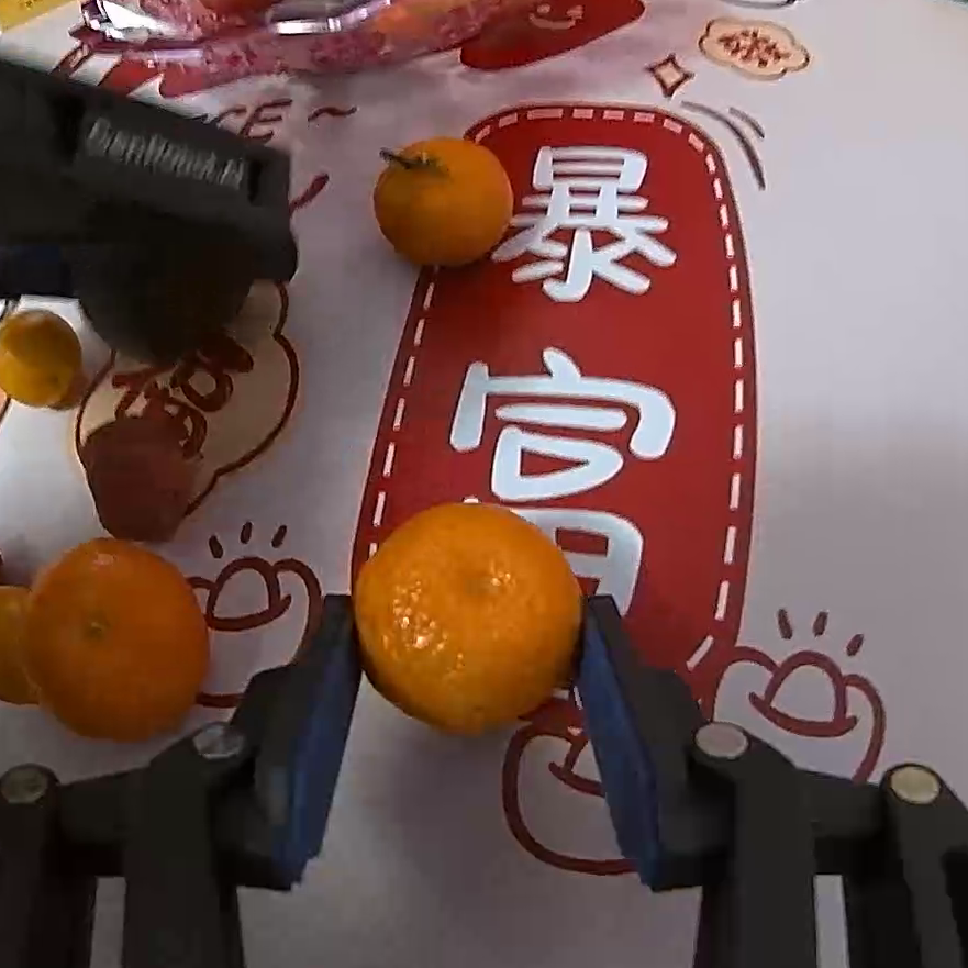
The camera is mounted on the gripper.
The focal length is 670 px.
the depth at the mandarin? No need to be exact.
roughly 4 in

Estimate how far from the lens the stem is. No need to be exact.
roughly 7 in

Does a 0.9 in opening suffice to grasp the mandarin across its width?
no

